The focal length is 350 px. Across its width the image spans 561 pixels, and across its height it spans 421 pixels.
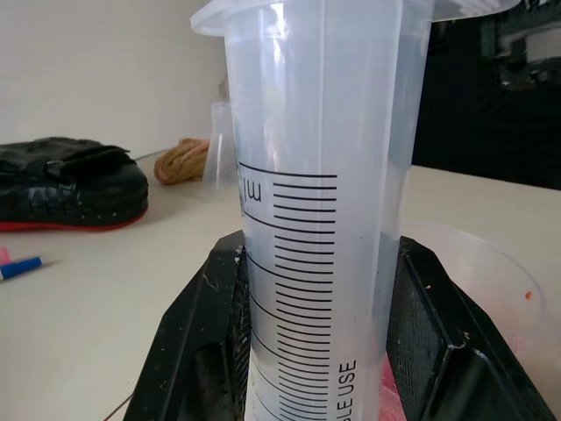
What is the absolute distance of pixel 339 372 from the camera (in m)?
0.079

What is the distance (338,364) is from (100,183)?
1.287 feet

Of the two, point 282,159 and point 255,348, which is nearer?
point 282,159

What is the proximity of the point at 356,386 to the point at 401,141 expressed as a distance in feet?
0.190

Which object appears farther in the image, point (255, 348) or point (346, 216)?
point (255, 348)

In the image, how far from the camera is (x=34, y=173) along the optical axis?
372 mm

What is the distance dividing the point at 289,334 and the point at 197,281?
2.4cm

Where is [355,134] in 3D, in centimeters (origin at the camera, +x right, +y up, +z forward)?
(1.4, 1.4, 6.1)

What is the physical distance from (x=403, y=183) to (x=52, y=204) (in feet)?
1.349

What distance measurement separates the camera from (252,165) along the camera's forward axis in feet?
0.225

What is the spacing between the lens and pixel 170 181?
1.732 ft

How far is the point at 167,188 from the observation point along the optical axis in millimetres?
526

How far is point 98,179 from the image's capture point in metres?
0.399

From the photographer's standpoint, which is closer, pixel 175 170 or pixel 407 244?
pixel 407 244

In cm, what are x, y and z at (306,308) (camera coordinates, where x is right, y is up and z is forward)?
(0.6, -2.0, 7.3)

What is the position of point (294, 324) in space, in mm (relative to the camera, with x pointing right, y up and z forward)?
(3, -25, 76)

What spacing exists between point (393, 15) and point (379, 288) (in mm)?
52

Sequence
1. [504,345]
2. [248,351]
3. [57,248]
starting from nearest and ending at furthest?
[504,345] → [248,351] → [57,248]

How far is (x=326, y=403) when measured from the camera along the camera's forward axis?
0.082 meters

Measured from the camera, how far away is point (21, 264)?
32.9cm

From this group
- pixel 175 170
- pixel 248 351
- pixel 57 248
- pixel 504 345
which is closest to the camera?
pixel 504 345

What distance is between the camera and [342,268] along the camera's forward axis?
0.069 m

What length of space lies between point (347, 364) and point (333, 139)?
5.1 centimetres
